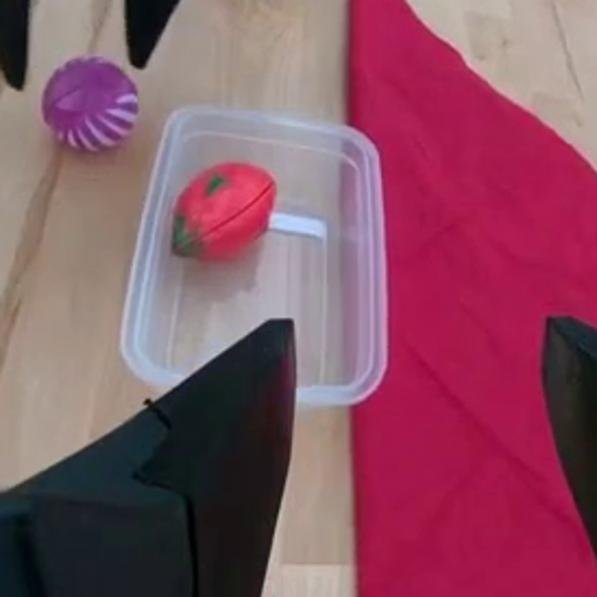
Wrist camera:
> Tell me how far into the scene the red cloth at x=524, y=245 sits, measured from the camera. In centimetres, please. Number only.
45.9
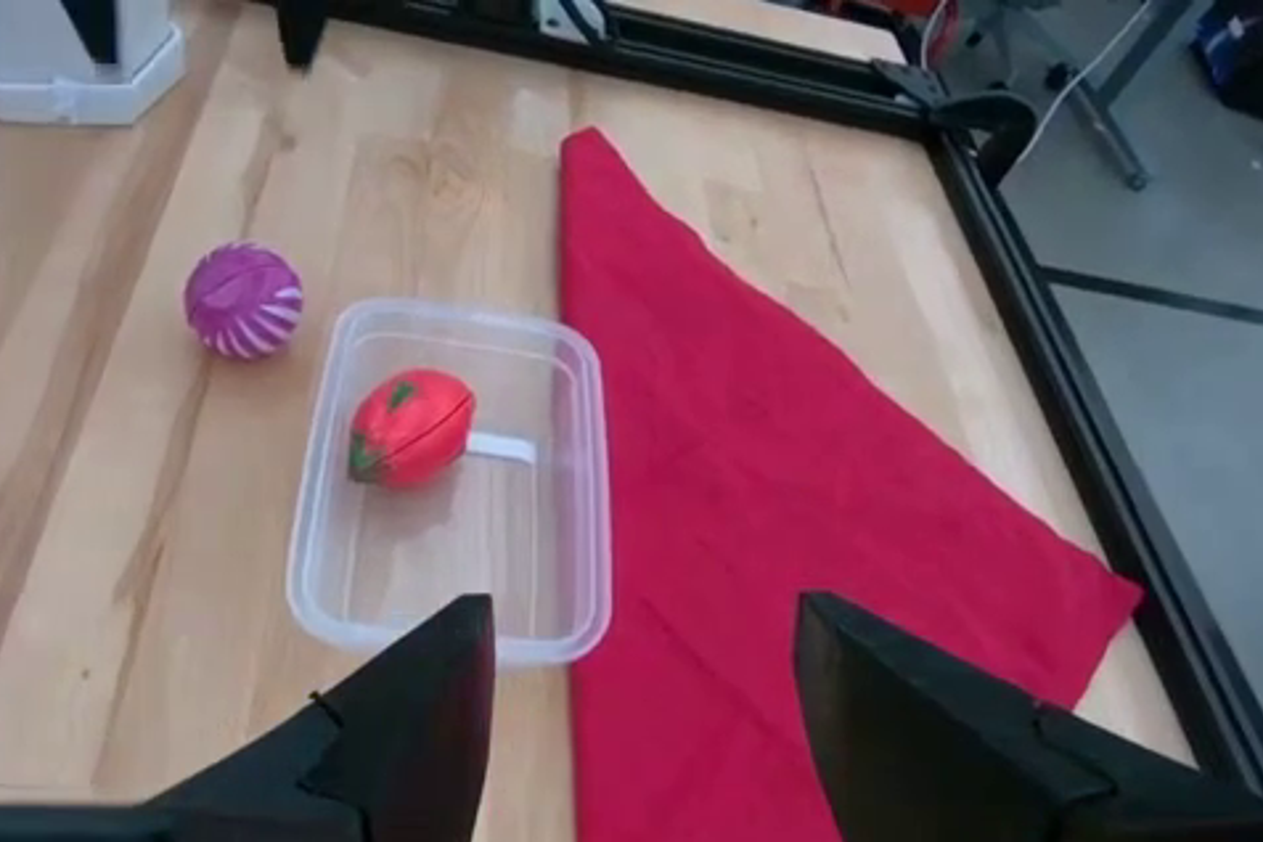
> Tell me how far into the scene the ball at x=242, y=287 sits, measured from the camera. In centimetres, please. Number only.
39.1
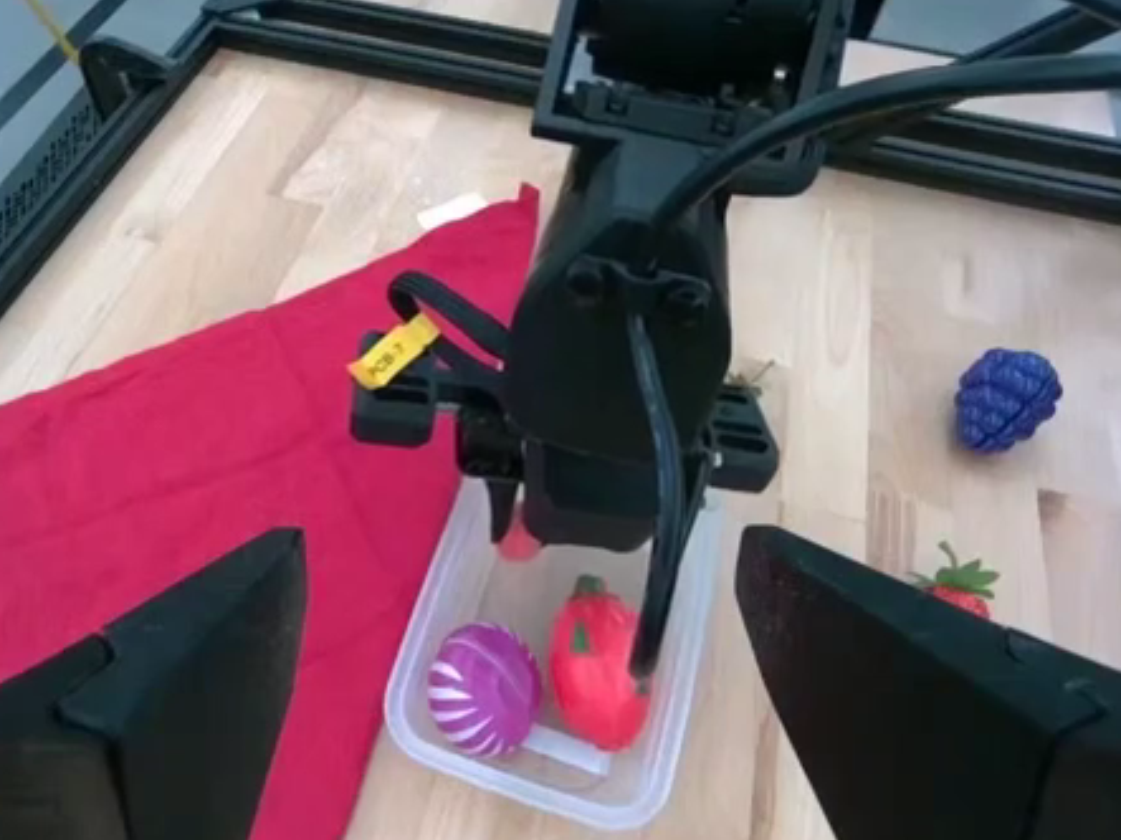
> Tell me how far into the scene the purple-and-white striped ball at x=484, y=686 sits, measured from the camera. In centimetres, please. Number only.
34.8
